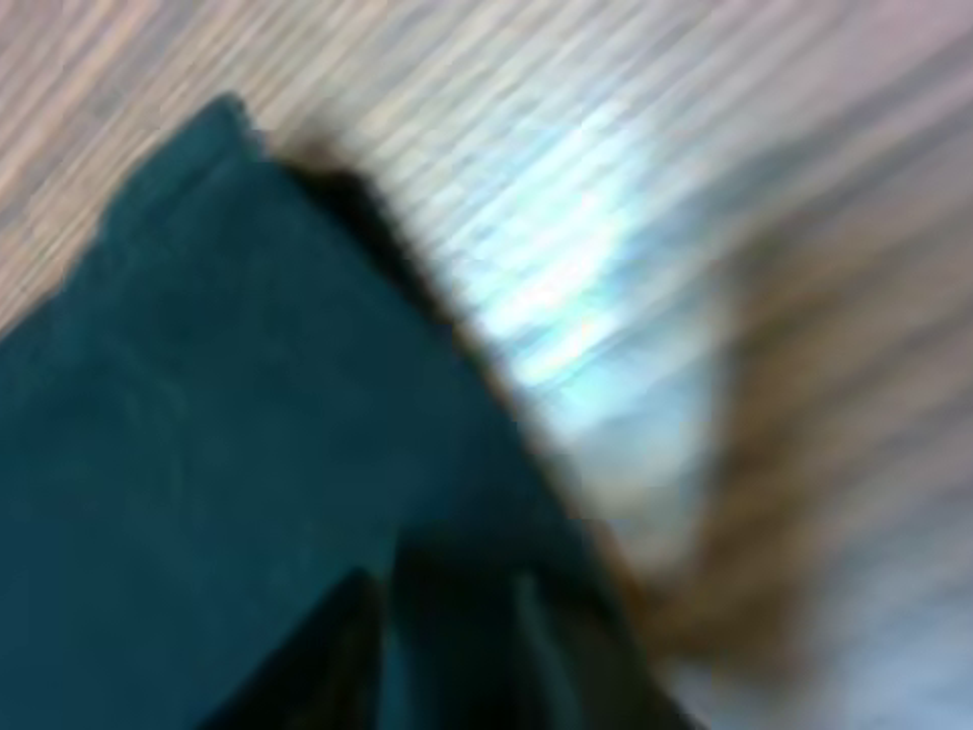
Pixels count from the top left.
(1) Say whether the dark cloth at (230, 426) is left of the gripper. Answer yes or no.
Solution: yes
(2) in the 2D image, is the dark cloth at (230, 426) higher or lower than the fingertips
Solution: higher
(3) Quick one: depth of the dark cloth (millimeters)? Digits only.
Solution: 114
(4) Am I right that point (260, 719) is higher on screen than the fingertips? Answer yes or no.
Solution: no
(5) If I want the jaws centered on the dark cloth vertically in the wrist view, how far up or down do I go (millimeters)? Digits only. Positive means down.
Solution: -14
